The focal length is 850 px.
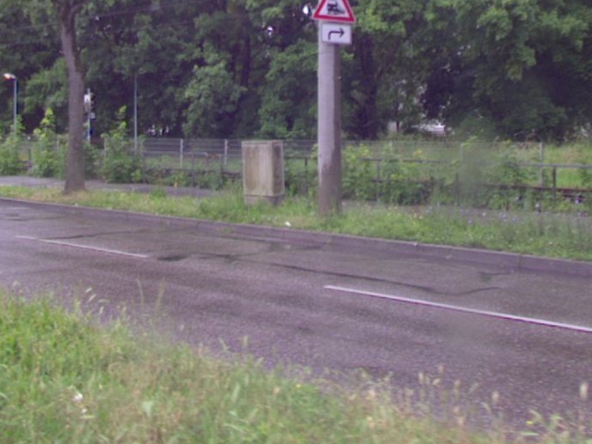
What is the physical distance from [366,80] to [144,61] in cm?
985

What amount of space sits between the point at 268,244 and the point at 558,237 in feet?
15.2

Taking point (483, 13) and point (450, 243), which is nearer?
point (450, 243)

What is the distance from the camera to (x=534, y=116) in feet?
106

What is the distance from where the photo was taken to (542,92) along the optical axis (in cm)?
3354

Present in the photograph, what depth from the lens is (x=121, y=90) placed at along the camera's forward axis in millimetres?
40429

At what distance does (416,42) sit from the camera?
3234 cm

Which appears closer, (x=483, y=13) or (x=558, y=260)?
(x=558, y=260)

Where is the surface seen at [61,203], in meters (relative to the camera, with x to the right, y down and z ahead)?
(-5.01, -0.37, 17.97)

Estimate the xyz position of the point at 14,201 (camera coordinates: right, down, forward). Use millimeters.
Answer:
(-6387, -446, 19041)

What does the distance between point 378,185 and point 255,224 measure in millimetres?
4793

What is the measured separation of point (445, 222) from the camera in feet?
42.4

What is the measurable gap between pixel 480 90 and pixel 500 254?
947 inches

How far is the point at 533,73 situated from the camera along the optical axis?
1399 inches

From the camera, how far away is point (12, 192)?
66.2 ft

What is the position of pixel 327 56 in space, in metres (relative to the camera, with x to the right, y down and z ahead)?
(1.22, -6.19, 32.58)

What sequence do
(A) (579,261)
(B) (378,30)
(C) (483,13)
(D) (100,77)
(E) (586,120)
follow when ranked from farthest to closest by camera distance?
(D) (100,77) → (E) (586,120) → (B) (378,30) → (C) (483,13) → (A) (579,261)

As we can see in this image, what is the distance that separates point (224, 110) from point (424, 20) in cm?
1168

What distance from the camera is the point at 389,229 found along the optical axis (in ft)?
41.9

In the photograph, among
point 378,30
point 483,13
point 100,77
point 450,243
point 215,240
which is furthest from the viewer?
point 100,77

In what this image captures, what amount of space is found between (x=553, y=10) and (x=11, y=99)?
107 feet

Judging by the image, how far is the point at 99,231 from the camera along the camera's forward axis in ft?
46.8

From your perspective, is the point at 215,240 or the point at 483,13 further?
the point at 483,13
